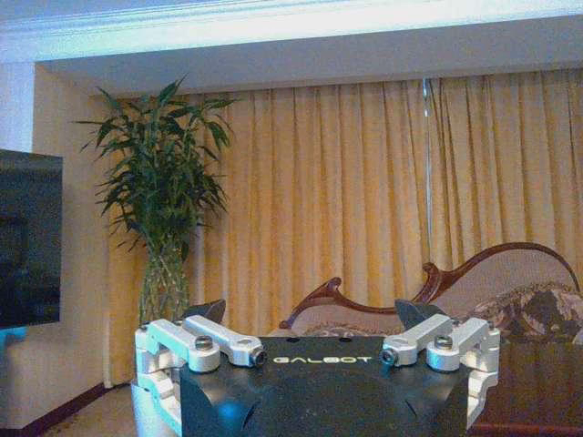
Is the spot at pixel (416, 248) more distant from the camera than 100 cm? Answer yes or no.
yes
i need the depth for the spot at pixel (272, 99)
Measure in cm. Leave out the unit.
285
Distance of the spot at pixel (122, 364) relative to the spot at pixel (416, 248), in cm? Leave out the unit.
244
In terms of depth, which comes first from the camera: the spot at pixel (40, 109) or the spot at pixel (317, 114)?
spot at pixel (40, 109)
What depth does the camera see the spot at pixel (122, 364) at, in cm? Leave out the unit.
280
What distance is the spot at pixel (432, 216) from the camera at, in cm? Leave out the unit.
263
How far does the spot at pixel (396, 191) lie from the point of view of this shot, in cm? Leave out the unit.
268
